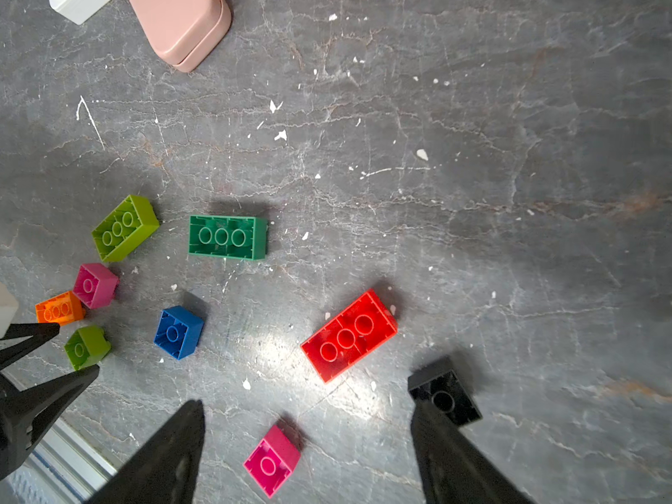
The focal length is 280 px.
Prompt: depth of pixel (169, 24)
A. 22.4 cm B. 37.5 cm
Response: A.

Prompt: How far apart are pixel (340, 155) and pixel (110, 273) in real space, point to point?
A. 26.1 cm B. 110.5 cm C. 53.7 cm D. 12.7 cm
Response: A.

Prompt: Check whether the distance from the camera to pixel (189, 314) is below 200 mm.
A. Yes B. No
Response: B.

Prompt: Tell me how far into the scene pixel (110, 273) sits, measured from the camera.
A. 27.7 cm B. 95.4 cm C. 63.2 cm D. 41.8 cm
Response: A.

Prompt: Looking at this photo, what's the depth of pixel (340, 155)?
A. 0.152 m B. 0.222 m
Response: B.

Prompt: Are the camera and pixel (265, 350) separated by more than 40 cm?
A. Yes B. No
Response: B.

